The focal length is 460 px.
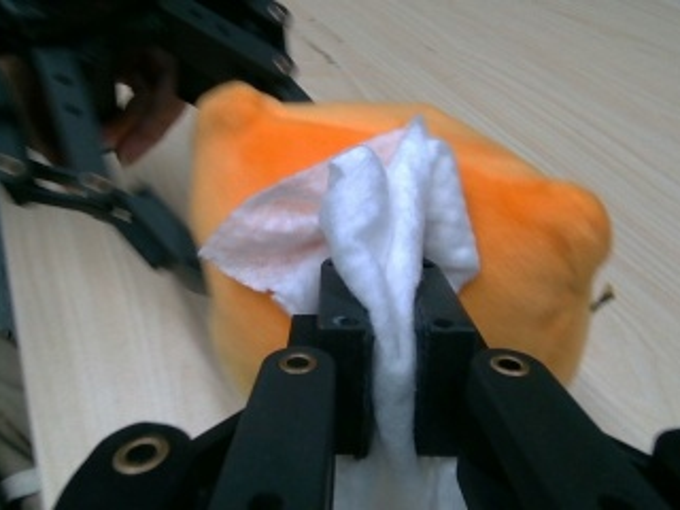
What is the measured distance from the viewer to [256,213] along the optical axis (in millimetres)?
101

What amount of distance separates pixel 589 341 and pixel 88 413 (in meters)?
0.23

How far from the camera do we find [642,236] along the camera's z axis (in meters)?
0.26

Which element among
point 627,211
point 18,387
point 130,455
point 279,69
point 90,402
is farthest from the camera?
point 18,387

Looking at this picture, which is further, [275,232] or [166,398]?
[166,398]

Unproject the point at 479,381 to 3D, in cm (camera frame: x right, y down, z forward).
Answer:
(2.0, 1.8, 6.5)

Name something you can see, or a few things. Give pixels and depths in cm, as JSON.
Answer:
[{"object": "white wipe", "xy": [389, 234], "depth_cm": 9.1}]

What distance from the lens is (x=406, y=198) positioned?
0.306ft

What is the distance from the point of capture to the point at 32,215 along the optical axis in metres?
0.28

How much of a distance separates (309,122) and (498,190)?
0.177 feet

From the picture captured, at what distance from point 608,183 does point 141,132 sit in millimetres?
265

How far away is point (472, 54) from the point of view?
38.9 centimetres

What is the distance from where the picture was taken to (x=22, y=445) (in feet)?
0.91

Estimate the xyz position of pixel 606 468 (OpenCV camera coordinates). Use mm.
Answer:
(28, 22, 49)

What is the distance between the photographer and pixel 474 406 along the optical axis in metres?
0.07

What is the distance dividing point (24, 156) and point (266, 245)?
0.268 feet

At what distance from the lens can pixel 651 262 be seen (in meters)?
0.24

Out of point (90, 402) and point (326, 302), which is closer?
point (326, 302)
